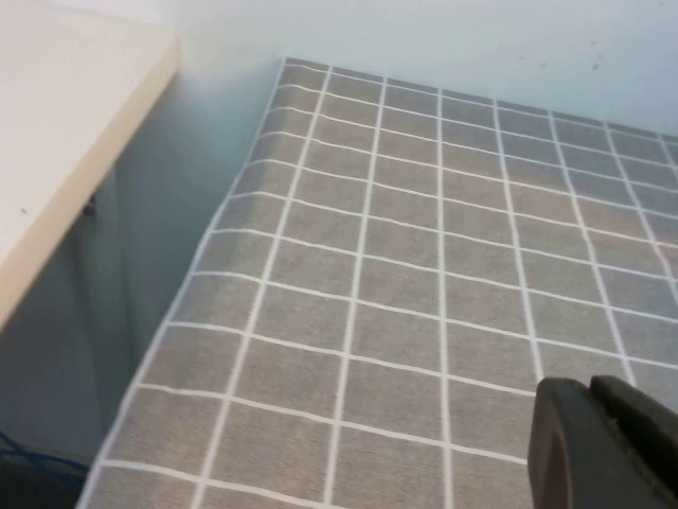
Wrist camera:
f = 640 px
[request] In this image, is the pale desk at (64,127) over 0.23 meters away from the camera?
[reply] yes
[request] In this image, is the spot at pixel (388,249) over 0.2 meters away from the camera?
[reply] yes
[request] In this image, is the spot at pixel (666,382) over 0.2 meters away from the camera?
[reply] yes
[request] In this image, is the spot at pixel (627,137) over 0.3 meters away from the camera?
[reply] yes
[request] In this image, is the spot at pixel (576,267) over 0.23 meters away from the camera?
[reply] yes
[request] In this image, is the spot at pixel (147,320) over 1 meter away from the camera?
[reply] no
